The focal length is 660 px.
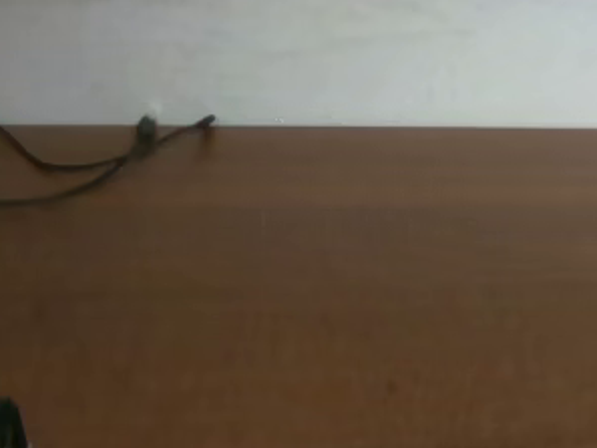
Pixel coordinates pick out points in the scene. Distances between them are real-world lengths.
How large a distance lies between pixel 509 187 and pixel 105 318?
327 millimetres

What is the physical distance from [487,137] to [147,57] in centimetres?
32.5

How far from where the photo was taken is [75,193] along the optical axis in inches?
20.29

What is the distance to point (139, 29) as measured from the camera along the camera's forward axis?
1.919ft

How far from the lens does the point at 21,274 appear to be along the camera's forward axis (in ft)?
1.395

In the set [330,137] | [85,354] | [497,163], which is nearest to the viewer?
[85,354]

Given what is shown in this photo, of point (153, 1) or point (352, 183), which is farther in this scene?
point (153, 1)

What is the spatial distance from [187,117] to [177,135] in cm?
2.8

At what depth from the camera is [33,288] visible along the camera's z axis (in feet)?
1.354

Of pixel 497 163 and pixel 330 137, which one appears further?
pixel 330 137

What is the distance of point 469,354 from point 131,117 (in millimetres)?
408

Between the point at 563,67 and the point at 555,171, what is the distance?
0.119 meters

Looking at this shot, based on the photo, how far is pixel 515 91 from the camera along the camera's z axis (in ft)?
2.010

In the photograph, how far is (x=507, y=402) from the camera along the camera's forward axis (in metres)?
0.329

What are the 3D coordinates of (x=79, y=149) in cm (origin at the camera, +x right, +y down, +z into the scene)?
(-18.9, -6.5, 58.3)

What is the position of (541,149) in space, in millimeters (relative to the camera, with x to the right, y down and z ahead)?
(227, -70, 592)

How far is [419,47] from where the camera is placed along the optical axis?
0.591 m

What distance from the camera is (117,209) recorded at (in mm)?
495

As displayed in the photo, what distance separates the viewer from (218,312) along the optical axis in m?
0.393

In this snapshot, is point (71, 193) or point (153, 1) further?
point (153, 1)

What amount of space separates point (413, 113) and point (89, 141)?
300 mm

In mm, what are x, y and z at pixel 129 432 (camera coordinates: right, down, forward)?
(-79, 98, 317)

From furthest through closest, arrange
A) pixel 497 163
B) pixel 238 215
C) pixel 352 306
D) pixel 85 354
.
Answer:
pixel 497 163
pixel 238 215
pixel 352 306
pixel 85 354
